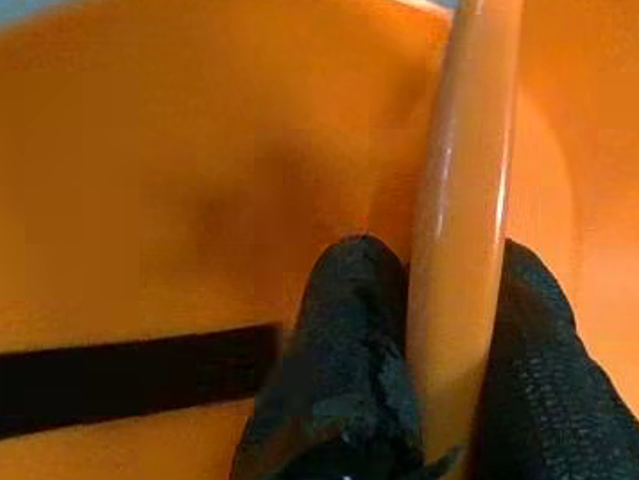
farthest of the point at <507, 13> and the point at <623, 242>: The point at <623, 242>.
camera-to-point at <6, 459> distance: 15.0 cm.
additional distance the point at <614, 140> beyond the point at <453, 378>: 10.4 cm.
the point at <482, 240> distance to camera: 6.7 cm.
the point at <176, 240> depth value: 17.2 cm.
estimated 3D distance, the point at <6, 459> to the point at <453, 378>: 11.6 cm.
